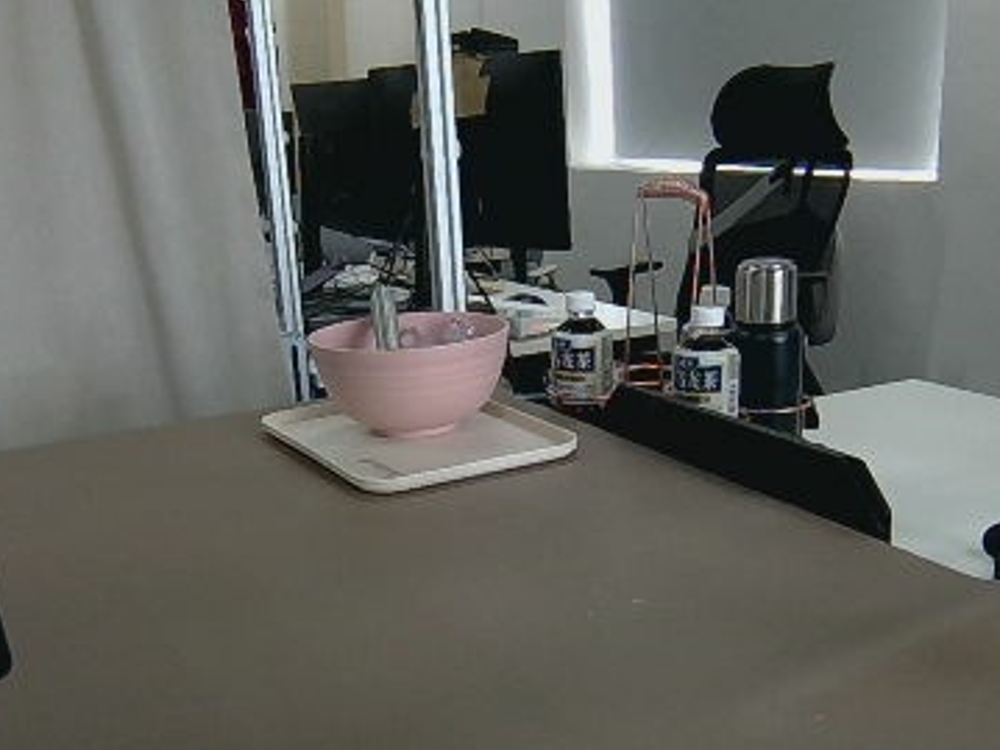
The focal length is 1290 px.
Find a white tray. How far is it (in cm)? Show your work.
Position in the image: (502, 436)
Endpoints: (293, 447), (575, 447)
Size in pixels = 575 - 293 = 282 px
Real size ≈ 26.5 cm
Distance from the camera = focal length · real size / size in pixels = 1290 · 26.5 / 282 = 121.2 cm
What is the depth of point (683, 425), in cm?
113.5
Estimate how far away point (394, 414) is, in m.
1.217
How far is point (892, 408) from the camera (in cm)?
163.4
